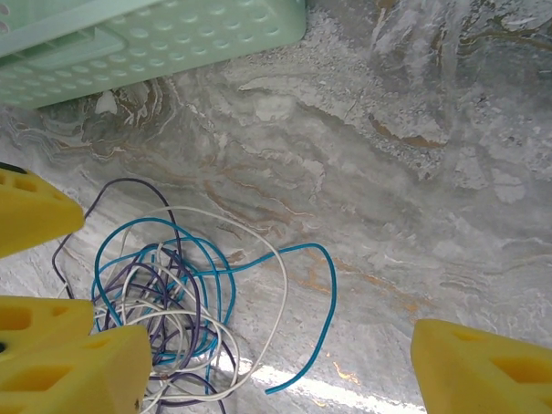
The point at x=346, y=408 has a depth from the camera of 7.1 in.
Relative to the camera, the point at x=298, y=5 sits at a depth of 7.1 in.
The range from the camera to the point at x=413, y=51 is 7.0 in.
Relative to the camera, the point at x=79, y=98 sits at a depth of 10.5 in.
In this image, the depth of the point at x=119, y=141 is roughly 9.8 in.
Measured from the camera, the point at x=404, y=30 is 7.1 in away.
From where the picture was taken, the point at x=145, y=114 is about 9.5 in away.
